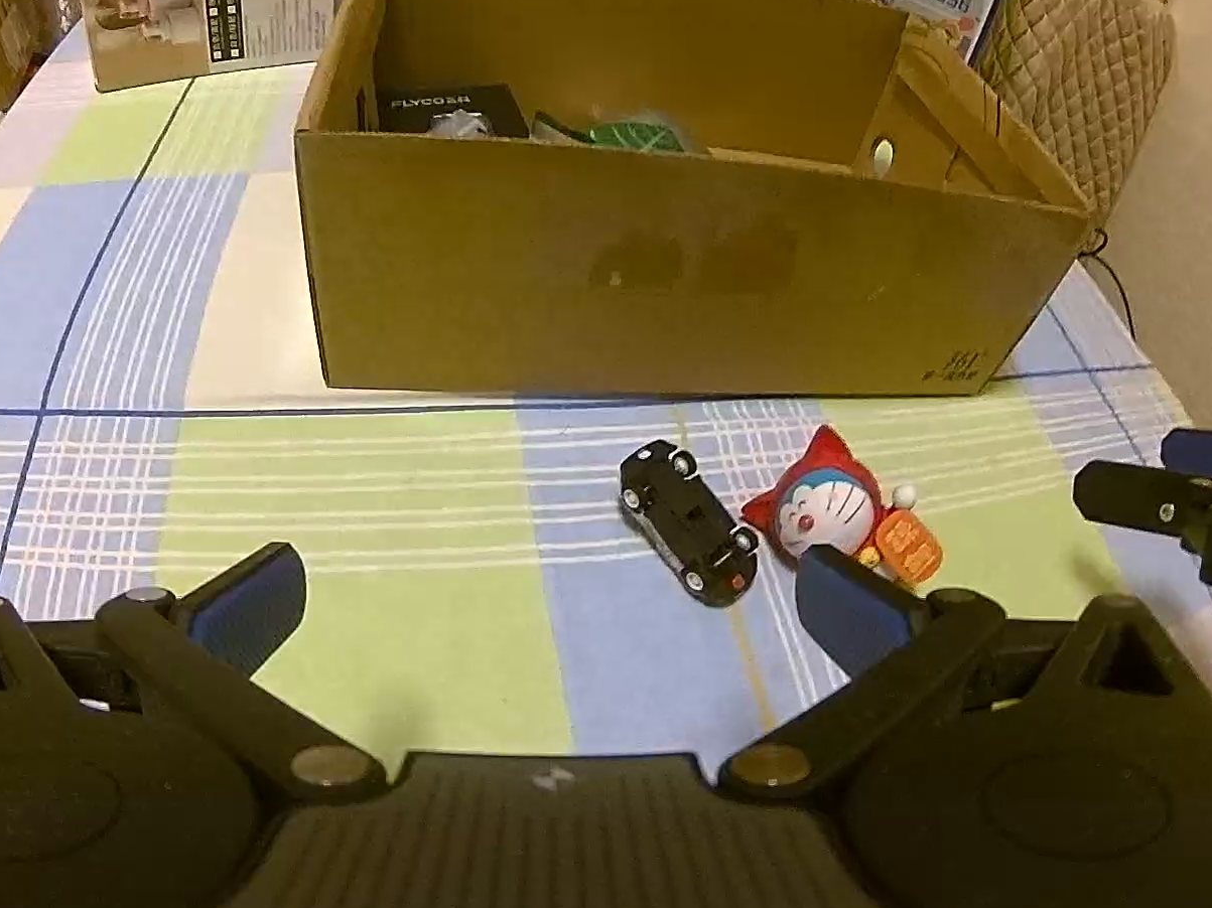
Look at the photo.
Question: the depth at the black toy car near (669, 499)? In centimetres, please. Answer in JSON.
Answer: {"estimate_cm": 27.6}

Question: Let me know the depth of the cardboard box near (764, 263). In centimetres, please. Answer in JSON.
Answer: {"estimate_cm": 27.3}

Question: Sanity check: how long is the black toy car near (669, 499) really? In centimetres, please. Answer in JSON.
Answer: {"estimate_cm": 6.8}

